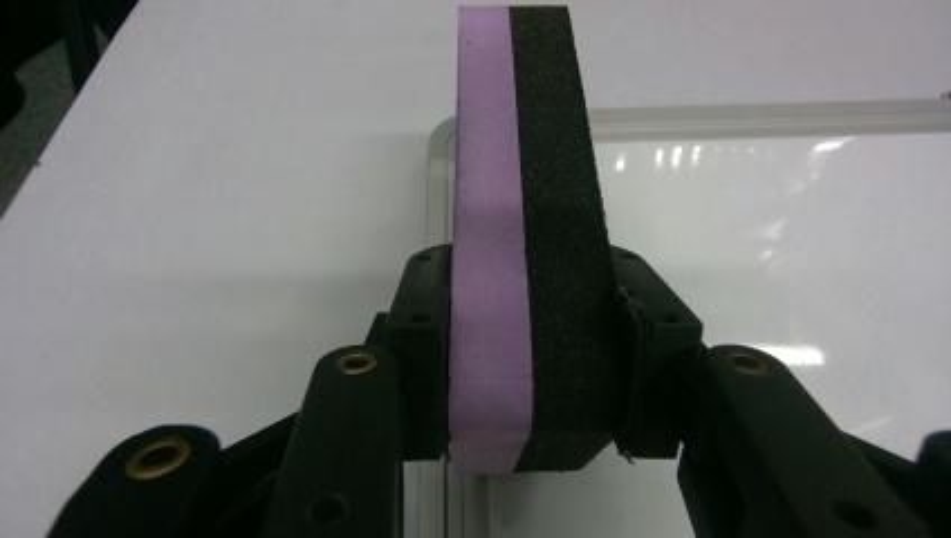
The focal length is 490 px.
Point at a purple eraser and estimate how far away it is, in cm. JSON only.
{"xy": [490, 319], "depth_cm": 7.6}
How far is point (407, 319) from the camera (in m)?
0.07
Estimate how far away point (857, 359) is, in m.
0.14
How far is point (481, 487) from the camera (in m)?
0.12
